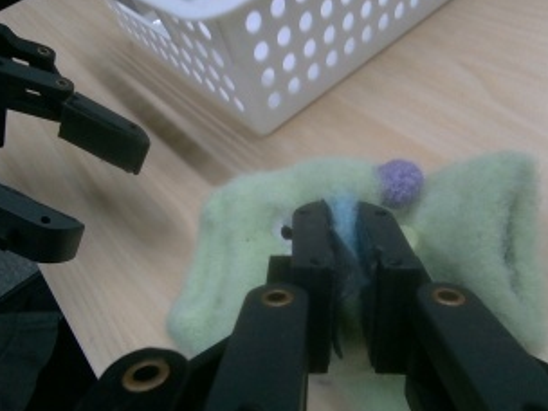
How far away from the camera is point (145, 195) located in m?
0.232

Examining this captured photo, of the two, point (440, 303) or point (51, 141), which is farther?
point (51, 141)

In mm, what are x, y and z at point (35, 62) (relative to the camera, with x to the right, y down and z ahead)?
(-110, -66, 188)

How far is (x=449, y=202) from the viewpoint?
129 mm

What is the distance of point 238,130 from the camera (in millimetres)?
245

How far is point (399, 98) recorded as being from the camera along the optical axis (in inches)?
9.02

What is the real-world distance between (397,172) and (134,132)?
12.0cm

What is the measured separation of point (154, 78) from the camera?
300 mm

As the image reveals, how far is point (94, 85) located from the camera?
31.4 cm

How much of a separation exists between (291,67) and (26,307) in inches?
10.42

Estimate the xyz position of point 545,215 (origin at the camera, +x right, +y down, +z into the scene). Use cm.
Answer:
(12.1, 0.4, 16.6)

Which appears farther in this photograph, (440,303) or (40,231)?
(40,231)

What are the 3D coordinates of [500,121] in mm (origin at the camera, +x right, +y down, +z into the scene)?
(122, -45, 202)

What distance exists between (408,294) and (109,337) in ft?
0.514

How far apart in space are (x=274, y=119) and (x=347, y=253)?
0.153 meters

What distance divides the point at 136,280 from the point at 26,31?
0.335 metres

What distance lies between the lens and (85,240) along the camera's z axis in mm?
223

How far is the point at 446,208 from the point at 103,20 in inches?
14.54

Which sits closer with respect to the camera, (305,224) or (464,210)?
(305,224)

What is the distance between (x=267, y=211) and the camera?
0.432 feet

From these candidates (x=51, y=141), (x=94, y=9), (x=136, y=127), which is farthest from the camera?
(x=94, y=9)

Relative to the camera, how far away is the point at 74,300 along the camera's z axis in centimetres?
20.1

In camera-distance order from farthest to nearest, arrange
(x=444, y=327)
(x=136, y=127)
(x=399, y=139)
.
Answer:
(x=399, y=139) > (x=136, y=127) > (x=444, y=327)
